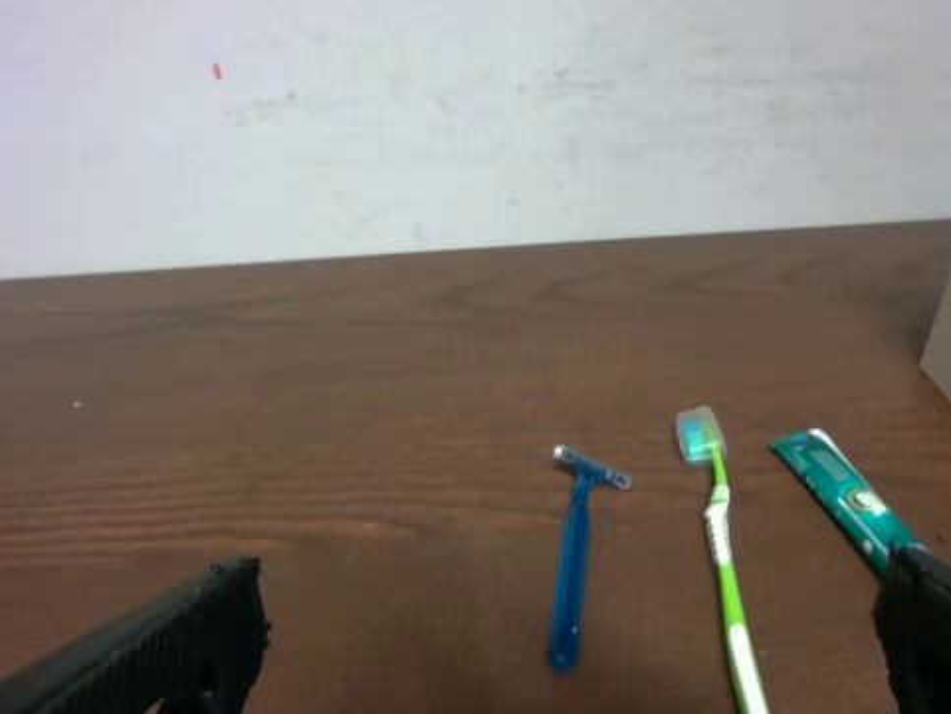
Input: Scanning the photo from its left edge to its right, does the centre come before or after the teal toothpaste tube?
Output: Before.
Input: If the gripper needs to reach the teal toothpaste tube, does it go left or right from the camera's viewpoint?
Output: Right.
